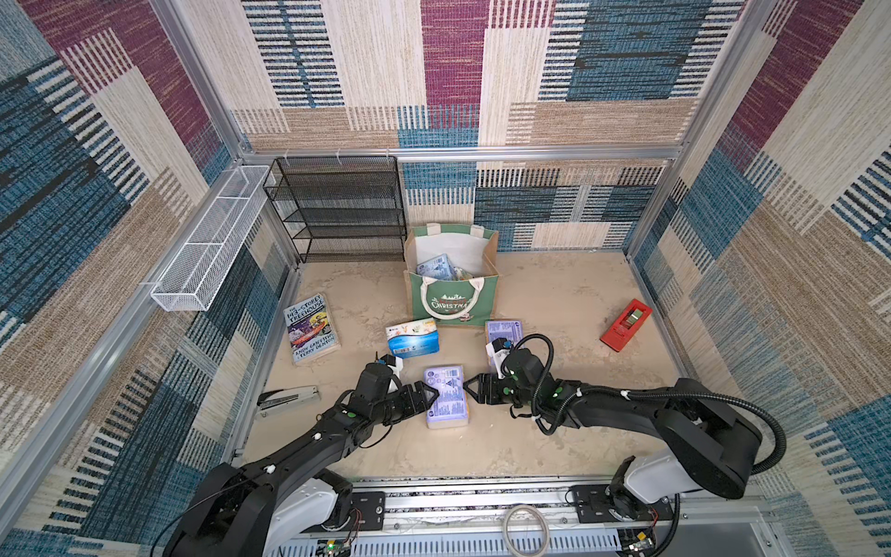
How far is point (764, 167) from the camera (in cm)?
73.0
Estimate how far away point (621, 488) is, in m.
0.656
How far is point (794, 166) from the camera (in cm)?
66.6
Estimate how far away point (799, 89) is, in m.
0.655
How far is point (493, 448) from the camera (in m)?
0.837
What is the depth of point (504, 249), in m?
1.266
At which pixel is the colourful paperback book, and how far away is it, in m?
(312, 333), 1.007 m
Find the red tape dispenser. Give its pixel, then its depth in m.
(631, 318), 0.979 m
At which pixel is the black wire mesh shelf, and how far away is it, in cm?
(331, 206), 111.7 cm
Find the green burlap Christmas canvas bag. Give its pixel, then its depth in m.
(451, 273), 1.002 m
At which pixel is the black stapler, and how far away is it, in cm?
(292, 400), 88.3 cm
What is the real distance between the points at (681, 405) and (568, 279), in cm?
69.3
